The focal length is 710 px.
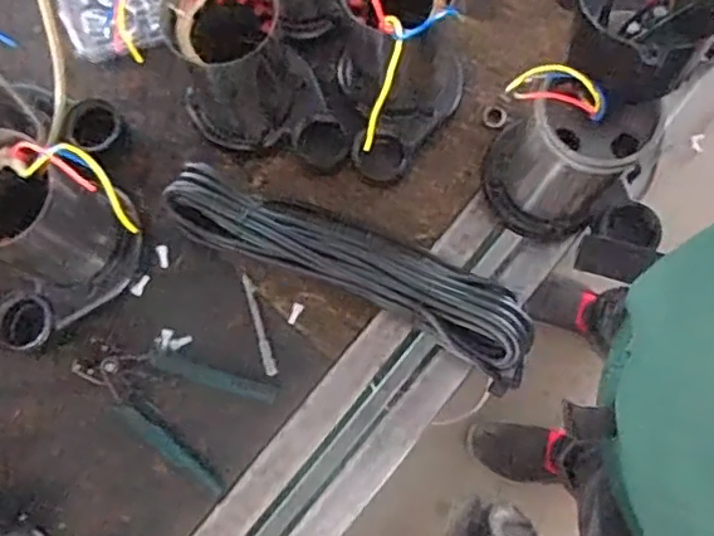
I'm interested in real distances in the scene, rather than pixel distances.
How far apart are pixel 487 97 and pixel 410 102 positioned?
88 millimetres

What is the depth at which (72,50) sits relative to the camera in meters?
0.692

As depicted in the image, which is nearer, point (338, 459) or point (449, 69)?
point (338, 459)

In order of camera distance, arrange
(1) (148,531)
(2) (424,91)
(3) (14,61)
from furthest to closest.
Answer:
1. (3) (14,61)
2. (2) (424,91)
3. (1) (148,531)

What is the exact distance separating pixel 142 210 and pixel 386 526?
2.890 ft

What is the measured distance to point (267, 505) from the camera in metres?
0.630

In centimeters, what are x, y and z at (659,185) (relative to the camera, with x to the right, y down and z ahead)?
(65.7, -17.9, 153.3)

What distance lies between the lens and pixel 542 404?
1.383 meters

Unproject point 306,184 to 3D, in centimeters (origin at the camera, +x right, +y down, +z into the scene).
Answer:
(-5.0, -8.2, 69.2)

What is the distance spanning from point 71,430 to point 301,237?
27.4 cm

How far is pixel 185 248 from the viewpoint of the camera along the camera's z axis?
0.683m

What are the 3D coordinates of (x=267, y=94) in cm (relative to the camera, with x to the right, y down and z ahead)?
(-8.4, -16.2, 66.3)

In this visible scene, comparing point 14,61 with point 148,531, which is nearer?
point 148,531

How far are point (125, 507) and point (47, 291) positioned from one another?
0.682ft

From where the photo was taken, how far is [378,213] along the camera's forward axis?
2.253 feet

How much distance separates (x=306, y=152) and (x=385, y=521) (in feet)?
2.899

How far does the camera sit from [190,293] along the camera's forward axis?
2.210 ft

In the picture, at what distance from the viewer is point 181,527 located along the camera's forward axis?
626mm

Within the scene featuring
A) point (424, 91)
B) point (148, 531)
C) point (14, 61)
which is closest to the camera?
point (148, 531)

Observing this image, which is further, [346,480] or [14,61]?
[14,61]

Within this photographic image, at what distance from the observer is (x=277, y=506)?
63.3 cm

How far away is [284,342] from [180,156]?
0.215m

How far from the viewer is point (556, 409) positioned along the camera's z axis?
1387 millimetres
